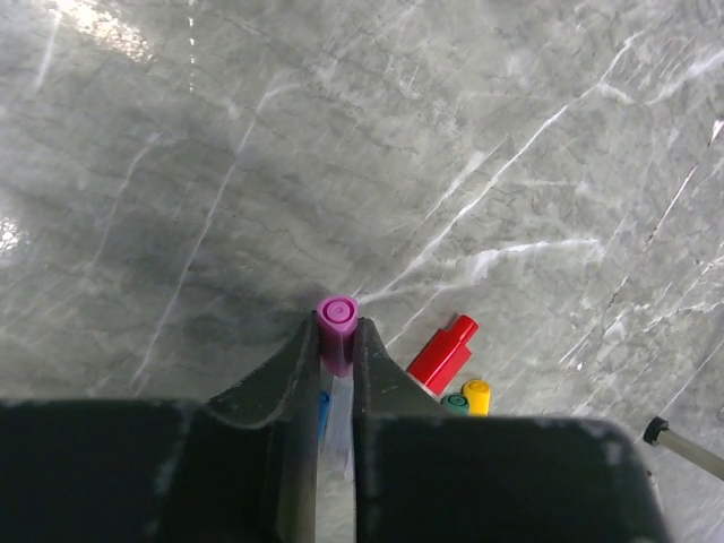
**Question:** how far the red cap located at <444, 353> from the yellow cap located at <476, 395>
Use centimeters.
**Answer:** 4 centimeters

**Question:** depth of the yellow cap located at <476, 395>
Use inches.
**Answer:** 8 inches

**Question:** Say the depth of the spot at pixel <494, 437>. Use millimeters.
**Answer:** 34 millimeters

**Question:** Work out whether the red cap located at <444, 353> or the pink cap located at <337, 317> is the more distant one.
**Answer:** The red cap

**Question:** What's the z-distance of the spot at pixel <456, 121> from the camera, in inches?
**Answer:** 6 inches

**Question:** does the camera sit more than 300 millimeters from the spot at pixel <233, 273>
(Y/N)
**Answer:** N

